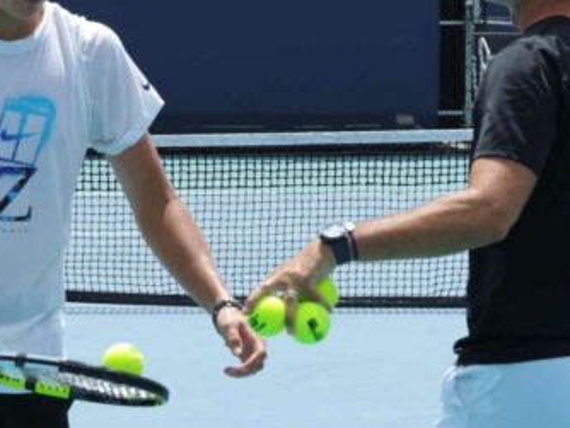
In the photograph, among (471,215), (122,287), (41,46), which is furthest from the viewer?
(122,287)

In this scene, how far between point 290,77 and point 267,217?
20.2 feet

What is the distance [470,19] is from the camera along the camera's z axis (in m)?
21.0

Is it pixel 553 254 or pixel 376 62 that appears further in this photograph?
pixel 376 62

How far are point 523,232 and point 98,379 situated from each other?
2.82 feet

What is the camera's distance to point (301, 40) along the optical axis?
20820mm

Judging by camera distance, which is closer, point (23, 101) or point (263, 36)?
point (23, 101)

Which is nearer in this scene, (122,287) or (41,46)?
(41,46)

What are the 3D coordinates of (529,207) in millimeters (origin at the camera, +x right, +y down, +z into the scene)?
(452, -13, 3499)

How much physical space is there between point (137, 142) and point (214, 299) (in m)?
0.38

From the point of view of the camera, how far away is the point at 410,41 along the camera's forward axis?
2089cm

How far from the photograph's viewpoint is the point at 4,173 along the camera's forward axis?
12.4 feet

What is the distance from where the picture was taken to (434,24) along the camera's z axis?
20902mm

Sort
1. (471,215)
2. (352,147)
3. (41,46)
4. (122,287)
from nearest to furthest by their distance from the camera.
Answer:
(471,215)
(41,46)
(122,287)
(352,147)

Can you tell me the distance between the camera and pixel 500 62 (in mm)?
3475

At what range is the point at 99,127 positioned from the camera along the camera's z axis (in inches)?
157

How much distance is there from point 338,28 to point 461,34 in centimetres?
161

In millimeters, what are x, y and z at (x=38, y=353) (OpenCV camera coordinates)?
(-507, 287, 3883)

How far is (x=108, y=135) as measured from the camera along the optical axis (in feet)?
13.1

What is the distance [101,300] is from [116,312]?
110 mm

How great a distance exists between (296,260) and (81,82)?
0.83m

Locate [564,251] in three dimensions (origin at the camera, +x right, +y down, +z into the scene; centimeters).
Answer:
(52, 7, 352)

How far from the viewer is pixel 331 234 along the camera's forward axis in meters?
3.29
